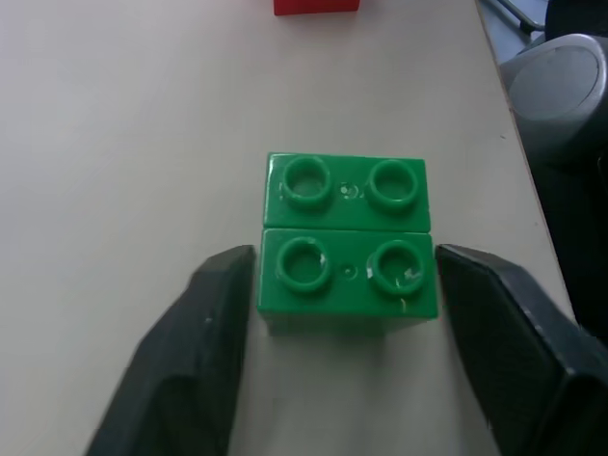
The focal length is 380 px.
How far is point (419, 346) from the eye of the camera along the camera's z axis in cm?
9.6

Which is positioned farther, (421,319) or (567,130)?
(567,130)

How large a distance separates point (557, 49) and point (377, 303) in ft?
1.134

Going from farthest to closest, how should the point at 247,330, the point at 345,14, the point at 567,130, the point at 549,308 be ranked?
the point at 567,130 > the point at 345,14 > the point at 247,330 > the point at 549,308

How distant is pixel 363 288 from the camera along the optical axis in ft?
0.259

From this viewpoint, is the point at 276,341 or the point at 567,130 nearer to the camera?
the point at 276,341

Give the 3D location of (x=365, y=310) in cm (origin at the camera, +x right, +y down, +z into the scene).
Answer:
(1.3, 1.7, 7.8)

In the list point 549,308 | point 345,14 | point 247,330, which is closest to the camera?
point 549,308

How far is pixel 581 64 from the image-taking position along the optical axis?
0.938ft

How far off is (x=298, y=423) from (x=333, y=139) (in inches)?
3.23

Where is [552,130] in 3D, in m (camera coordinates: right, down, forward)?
(0.198, -0.078, 0.299)

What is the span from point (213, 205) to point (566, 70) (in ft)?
1.051

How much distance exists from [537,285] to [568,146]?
0.279 meters

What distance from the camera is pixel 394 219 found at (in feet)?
0.273

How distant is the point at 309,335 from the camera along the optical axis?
97mm

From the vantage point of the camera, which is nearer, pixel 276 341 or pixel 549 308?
pixel 549 308

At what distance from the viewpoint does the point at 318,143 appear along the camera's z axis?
4.74 inches

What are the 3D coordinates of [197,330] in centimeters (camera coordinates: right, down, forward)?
(-1.9, 1.8, 6.8)

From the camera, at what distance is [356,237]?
0.082 metres

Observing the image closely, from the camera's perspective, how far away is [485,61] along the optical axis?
133mm

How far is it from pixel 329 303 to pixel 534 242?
68 millimetres

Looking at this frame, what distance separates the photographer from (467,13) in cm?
14.2
